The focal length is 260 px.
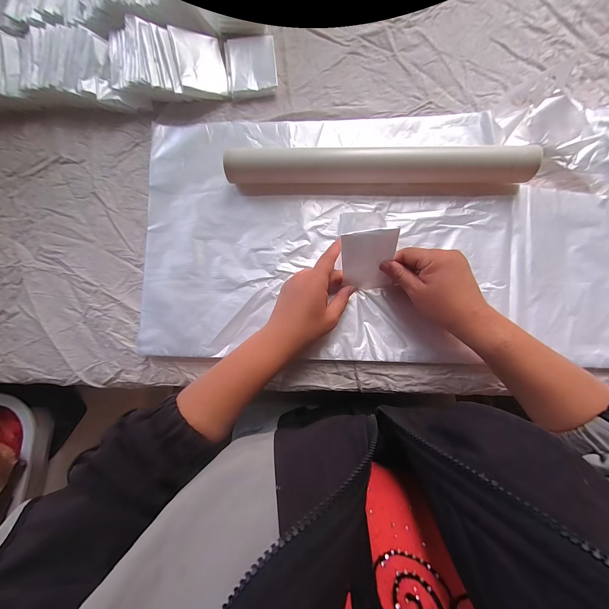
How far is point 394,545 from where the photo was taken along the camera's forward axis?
0.559ft

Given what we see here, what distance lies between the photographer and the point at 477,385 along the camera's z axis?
0.316 meters

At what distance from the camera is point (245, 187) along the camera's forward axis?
0.339 meters

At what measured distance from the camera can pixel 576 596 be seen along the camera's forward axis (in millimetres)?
105

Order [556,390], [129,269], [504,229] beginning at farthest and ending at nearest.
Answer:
[129,269] > [504,229] > [556,390]

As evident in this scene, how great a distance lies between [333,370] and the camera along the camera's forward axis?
329 millimetres

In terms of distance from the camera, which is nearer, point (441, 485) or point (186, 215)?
point (441, 485)

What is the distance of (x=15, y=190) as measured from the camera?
14.84 inches

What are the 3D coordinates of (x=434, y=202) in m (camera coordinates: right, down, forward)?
(0.164, -0.129, 0.332)

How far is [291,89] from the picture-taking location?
0.369 metres

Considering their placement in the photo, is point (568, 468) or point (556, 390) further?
point (556, 390)

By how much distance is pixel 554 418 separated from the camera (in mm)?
235

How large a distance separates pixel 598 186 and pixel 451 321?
26.2 cm

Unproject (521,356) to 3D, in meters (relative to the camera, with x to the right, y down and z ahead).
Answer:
(0.194, 0.047, 0.235)

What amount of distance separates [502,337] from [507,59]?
1.264 feet

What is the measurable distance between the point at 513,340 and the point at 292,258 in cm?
24.5

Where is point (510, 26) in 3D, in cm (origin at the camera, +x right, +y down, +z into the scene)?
(28.0, -37.7, 35.7)

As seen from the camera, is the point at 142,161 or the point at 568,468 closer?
the point at 568,468

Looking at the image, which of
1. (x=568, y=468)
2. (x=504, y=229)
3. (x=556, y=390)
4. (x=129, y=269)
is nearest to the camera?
(x=568, y=468)

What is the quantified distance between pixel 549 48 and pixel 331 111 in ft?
0.979

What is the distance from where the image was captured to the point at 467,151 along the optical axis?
30.7 cm

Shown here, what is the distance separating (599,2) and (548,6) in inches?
2.45

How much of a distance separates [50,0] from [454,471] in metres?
0.696
